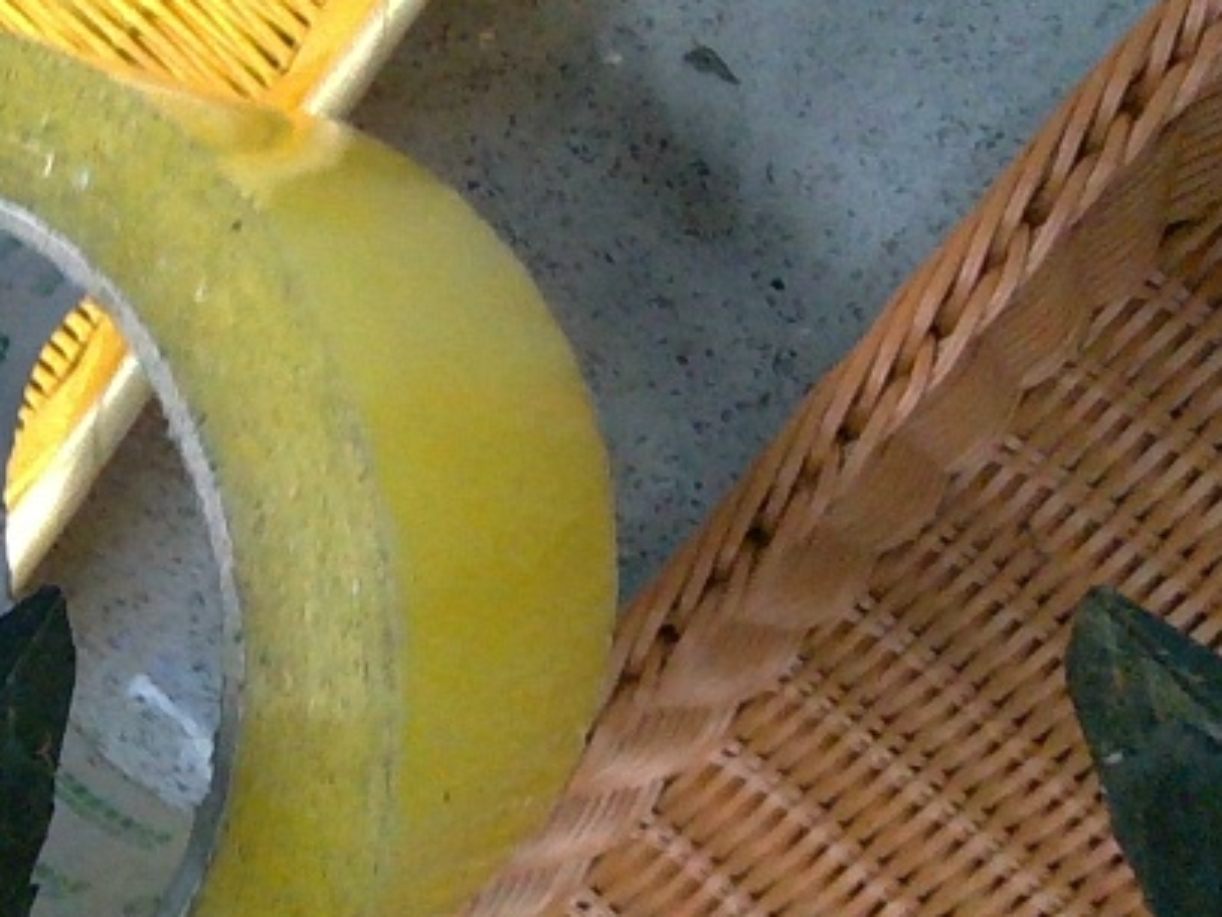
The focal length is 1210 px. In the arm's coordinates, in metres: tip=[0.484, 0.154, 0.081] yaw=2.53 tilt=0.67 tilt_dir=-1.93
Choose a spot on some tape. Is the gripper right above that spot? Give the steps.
Tape: pixel (393, 514)
Where the gripper would land: (556, 609)
Gap right in the image ≈ -0.011 m
Gap up in the image ≈ 0.009 m
Image right, in the arm's axes = (cos(yaw), sin(yaw)) = (cos(2.53), sin(2.53)) = (-0.819, 0.574)
Image up, in the arm's axes = (-sin(yaw), cos(yaw)) = (-0.574, -0.819)
Move = gap right × image right + gap up × image up = -0.011 × (-0.819, 0.574) + 0.009 × (-0.574, -0.819) = (0.004, -0.014) m
Goal = tip + move = (0.484, 0.154) + (0.004, -0.014) = (0.488, 0.140) m
Length of the move = √(0.004² + (-0.014)²) = 0.015 m
Lined up (within 0.02 m)? 0.015 < 0.02, so yes
